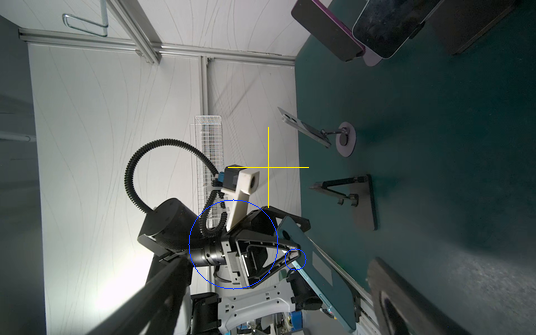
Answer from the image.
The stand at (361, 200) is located 0.401 metres from the end effector's fingertips.
